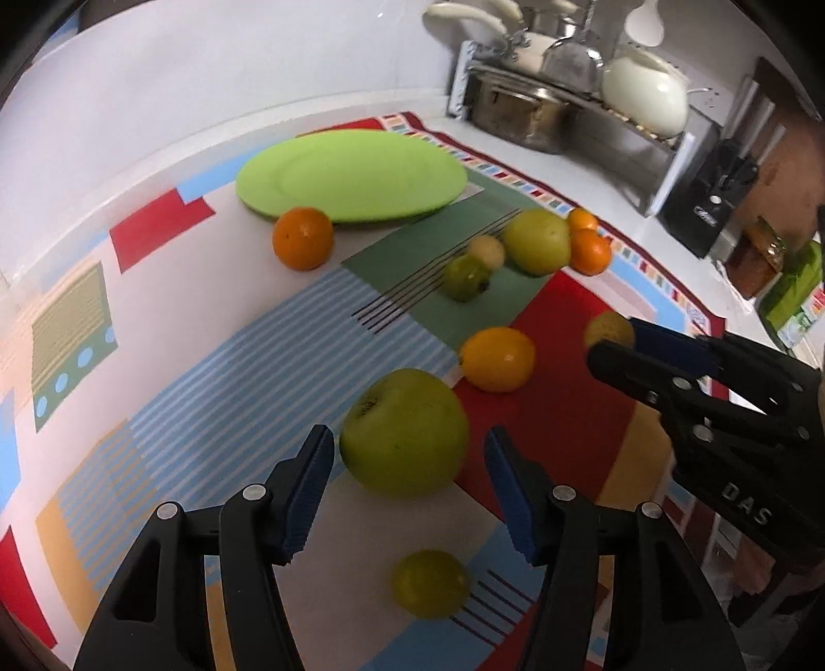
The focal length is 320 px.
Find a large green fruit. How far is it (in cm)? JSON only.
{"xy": [405, 434], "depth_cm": 9.9}
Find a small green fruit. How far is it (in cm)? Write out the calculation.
Position in the image: (465, 273)
Edge pixels: (452, 259), (476, 295)
Size in the image = sqrt((476 - 452)**2 + (295 - 259)**2) = 43 px
Physical size ~ 2.6 cm
Distance from the camera = focal length * physical size / size in the image = 320 * 2.6 / 43 = 19.3 cm
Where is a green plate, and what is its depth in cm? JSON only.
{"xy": [356, 175], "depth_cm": 27.3}
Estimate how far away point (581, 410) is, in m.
0.161
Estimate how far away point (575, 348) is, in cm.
18.6
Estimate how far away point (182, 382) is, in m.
0.141
